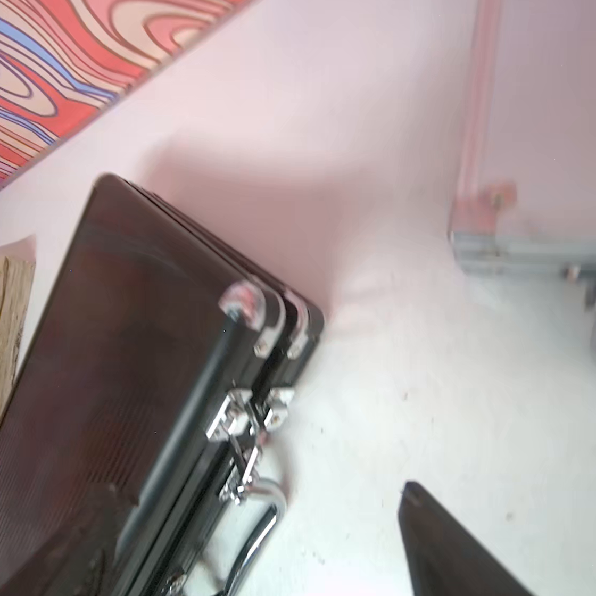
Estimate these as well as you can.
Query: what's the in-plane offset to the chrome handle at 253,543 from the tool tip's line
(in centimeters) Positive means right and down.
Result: [-0.5, 15.4]
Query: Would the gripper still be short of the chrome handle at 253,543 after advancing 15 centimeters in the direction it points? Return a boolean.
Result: false
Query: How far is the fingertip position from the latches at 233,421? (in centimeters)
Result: 9.0
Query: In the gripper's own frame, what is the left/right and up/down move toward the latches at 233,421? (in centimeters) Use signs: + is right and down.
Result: [-1.4, 4.7]
